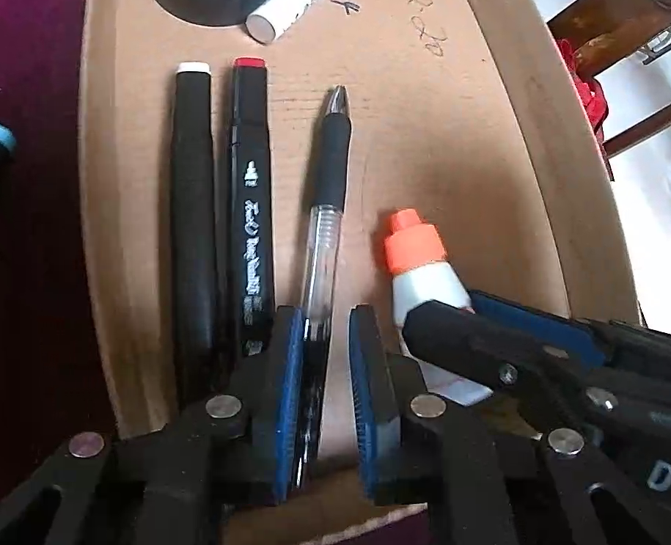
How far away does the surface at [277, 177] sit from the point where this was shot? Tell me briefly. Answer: Somewhere near 155 millimetres.
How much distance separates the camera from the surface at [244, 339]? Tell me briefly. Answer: It's about 128 millimetres away.
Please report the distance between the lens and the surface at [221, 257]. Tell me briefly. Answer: It's roughly 132 millimetres from the lens.
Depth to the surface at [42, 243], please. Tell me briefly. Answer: Around 122 millimetres.
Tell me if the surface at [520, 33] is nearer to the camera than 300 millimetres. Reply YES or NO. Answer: YES
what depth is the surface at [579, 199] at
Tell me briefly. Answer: That's 194 millimetres.
